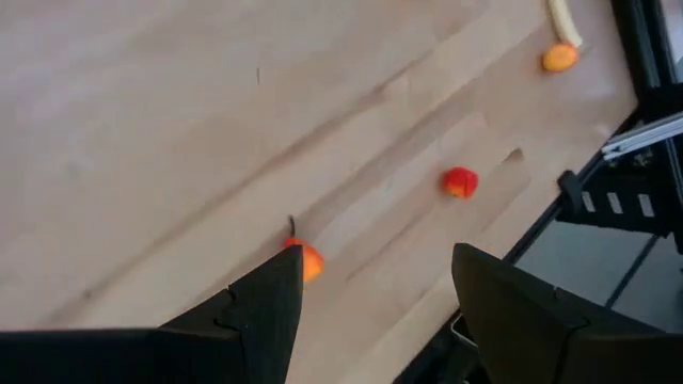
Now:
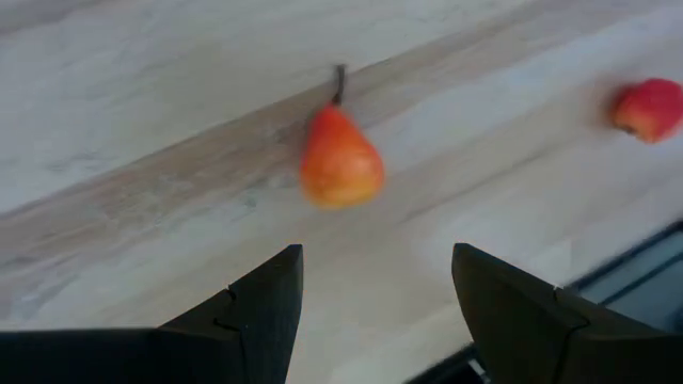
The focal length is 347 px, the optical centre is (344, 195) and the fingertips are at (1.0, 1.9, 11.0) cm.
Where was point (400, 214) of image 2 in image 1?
[344, 278]
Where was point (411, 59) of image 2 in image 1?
[323, 201]
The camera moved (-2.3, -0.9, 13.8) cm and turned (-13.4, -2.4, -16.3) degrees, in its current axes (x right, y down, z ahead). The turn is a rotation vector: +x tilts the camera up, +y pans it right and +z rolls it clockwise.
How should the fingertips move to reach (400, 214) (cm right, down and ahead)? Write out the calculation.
Match in image 1: (344, 278)
Lens distortion: small
With the camera's turn undone = (344, 278) rotated by (13.4, 2.4, 16.3) degrees = (347, 195)
Parallax in x = 347 - 400 = -53 px
Pixels from centre = 347 - 344 = 3 px
Depth = (focal length * move right - pixels from centre * move ahead) / parallax = (347 * (-2.3) - 3 * 13.8) / (-53) = (-798.1 - 41.4) / (-53) = -839.5 / (-53) = 15.8 cm
Right of the camera = (x - centre x) * depth / focal length = (400 - 344) * 15.8 / 347 = 2.5 cm
Down from the camera = (y - centre y) * depth / focal length = (214 - 195) * 15.8 / 347 = 0.9 cm
Offset = (right, down, depth) - fingertips = (2.5, 0.9, 15.8) - (1.0, 1.9, 11.0) = (1.5, -1.0, 4.8) cm
Is that point where the fingertips would close? no
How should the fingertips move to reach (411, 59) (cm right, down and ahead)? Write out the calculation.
Match in image 1: (323, 201)
Lens distortion: small
With the camera's turn undone = (323, 201) rotated by (13.4, 2.4, 16.3) degrees = (348, 116)
Parallax in x = 348 - 411 = -63 px
Pixels from centre = 348 - 344 = 4 px
Depth = (focal length * move right - pixels from centre * move ahead) / parallax = (347 * (-2.3) - 4 * 13.8) / (-63) = (-798.1 - 55.2) / (-63) = -853.3 / (-63) = 13.5 cm
Right of the camera = (x - centre x) * depth / focal length = (411 - 344) * 13.5 / 347 = 2.6 cm
Down from the camera = (y - centre y) * depth / focal length = (59 - 195) * 13.5 / 347 = -5.3 cm
Offset = (right, down, depth) - fingertips = (2.6, -5.3, 13.5) - (1.0, 1.9, 11.0) = (1.6, -7.2, 2.5) cm
Is that point where the fingertips would close? no
